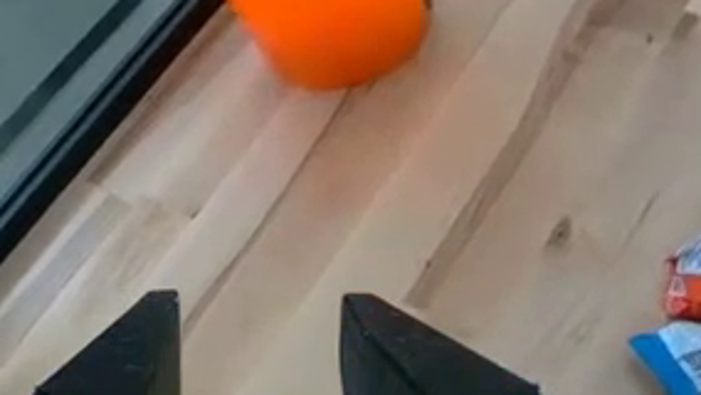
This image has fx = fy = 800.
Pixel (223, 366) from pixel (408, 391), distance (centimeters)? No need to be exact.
33 centimeters

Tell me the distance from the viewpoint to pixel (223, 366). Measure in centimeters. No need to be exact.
40 centimeters

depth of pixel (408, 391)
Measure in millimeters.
82 millimeters

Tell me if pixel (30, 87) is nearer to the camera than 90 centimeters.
No

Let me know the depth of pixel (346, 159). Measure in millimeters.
461 millimeters

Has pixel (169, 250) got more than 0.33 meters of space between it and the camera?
Yes

